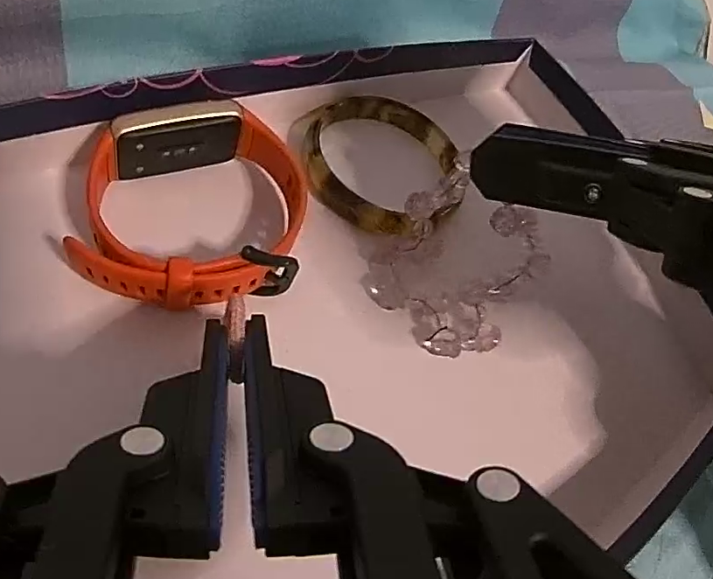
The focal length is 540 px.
[request] distance from camera to the spot at (192, 481)?
[reply] Around 0.076m.
[request] Estimate how far from the lens the orange watch seen at (192, 210) is.
[reply] The depth is 0.161m.
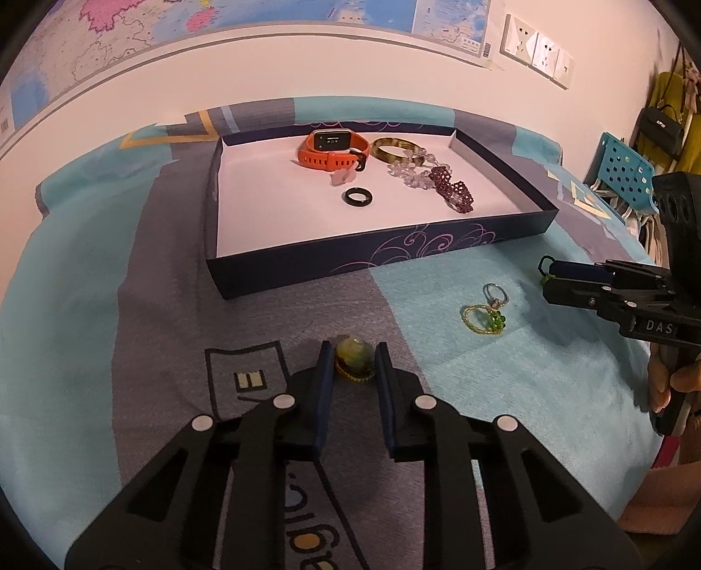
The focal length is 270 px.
[request] distance from camera to the spot at (379, 54)?
[reply] Around 0.268m.
[request] Estimate how far from the lens the dark blue tray seen at (351, 268) is.
[reply] The depth is 0.160m.
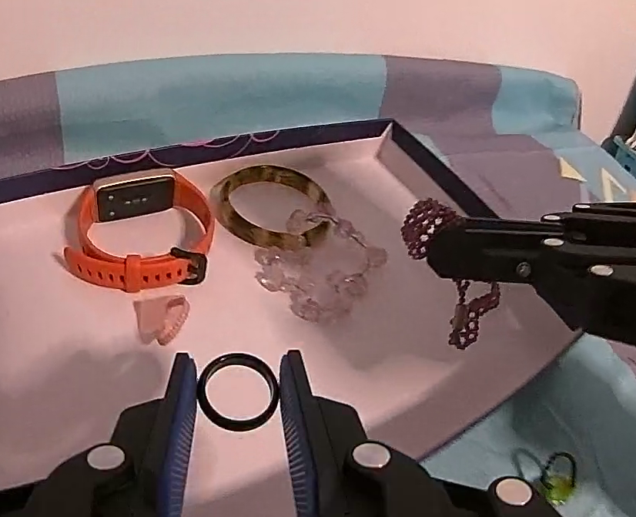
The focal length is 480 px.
[request] distance from camera to the orange watch seen at (139, 235)?
[reply] Around 0.222m.
[request] Estimate how far from the lens the spot at (39, 370) is.
[reply] The depth is 0.159m.
